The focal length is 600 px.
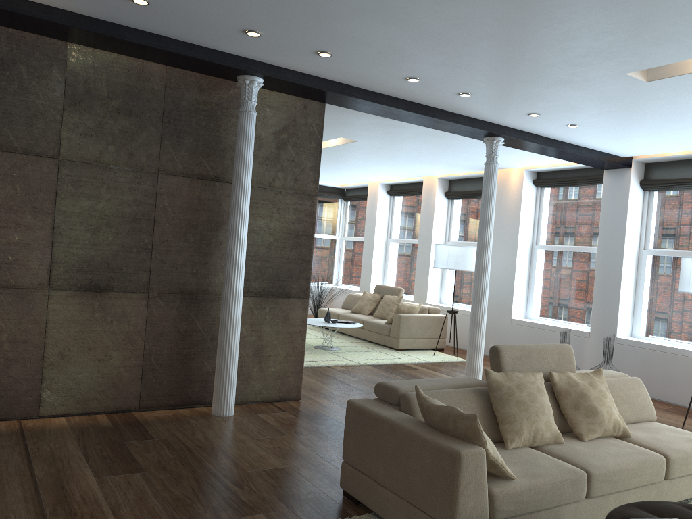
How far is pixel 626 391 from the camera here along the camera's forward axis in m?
4.52

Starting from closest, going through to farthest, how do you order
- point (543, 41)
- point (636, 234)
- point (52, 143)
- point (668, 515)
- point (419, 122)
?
point (668, 515) → point (543, 41) → point (52, 143) → point (419, 122) → point (636, 234)

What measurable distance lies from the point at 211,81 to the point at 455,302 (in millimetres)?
6916

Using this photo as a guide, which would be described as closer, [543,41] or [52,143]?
[543,41]

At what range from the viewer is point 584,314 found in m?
8.64

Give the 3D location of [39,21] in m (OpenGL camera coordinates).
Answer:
(-2.12, 1.65, -4.15)

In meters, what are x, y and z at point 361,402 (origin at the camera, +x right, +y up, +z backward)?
(0.10, -0.86, -3.59)

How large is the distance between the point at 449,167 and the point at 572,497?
7020mm

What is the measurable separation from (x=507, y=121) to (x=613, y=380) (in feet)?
9.82

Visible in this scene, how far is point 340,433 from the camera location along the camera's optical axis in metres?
4.90

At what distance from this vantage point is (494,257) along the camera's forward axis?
31.9ft

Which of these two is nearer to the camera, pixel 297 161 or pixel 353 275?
pixel 297 161

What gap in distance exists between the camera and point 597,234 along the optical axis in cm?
858

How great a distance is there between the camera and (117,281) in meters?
4.87

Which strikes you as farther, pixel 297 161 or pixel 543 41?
pixel 297 161

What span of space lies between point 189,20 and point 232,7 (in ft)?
1.55

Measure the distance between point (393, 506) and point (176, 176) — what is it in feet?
10.7

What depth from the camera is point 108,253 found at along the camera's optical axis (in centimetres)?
483

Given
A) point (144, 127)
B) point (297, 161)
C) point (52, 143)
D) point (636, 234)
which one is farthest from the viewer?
point (636, 234)

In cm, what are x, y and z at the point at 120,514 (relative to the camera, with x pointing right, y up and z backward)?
(-119, -134, -316)

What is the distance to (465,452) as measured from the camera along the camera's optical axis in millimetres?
2834

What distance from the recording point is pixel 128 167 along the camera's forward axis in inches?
192

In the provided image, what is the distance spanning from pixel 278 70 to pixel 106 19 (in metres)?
1.39
